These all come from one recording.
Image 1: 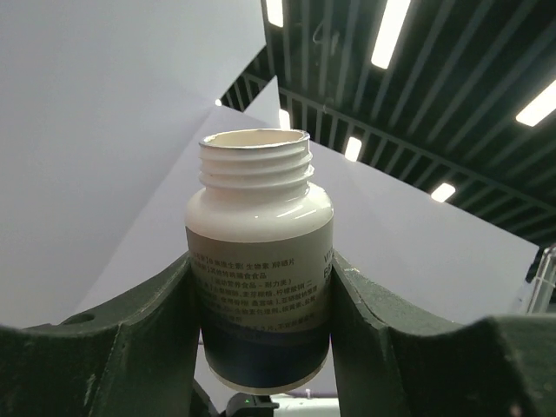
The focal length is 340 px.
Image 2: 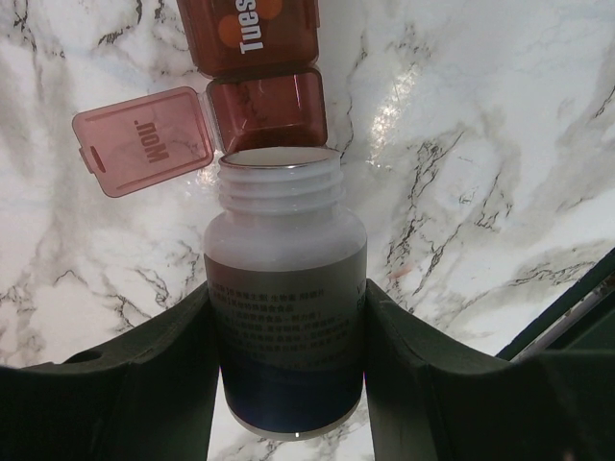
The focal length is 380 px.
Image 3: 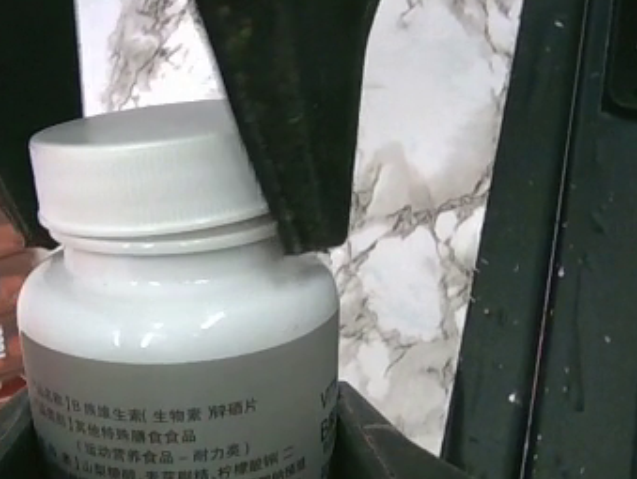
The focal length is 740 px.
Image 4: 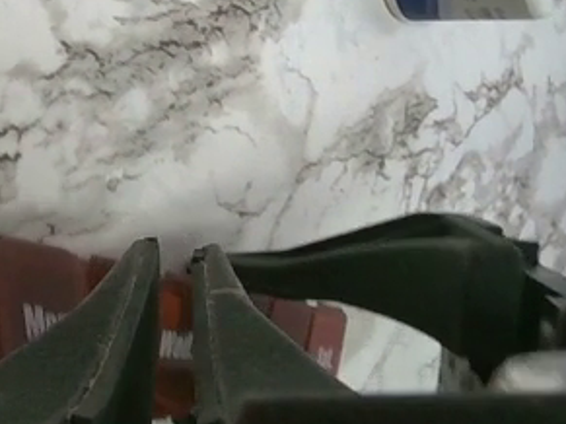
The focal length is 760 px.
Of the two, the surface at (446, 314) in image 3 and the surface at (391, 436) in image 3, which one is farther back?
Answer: the surface at (446, 314) in image 3
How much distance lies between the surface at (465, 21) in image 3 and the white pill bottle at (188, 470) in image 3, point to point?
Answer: 0.382 m
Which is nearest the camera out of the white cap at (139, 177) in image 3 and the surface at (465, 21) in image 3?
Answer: the white cap at (139, 177) in image 3
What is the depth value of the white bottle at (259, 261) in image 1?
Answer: 0.095 m
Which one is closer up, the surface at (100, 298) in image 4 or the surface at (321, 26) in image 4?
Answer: the surface at (100, 298) in image 4
